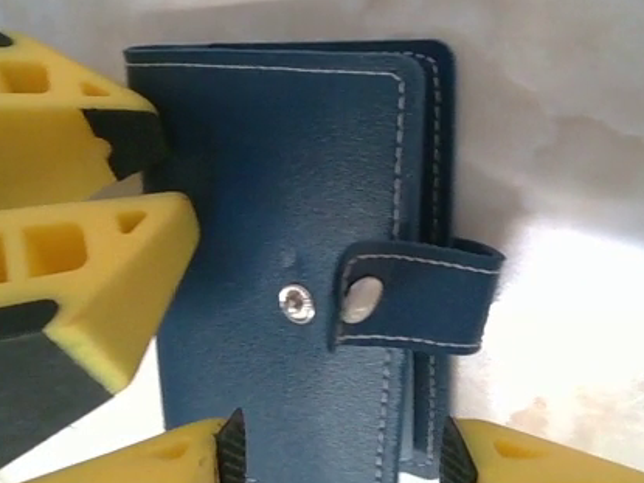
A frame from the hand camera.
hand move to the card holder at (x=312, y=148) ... left by 0.006 meters, then up by 0.032 meters, then forward by 0.048 meters
